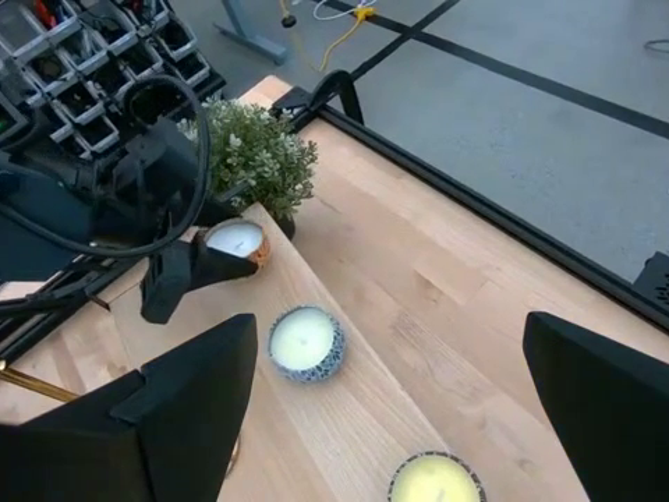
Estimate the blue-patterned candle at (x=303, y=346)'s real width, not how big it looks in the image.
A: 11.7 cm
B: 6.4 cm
B
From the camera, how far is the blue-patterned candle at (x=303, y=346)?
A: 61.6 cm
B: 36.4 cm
B
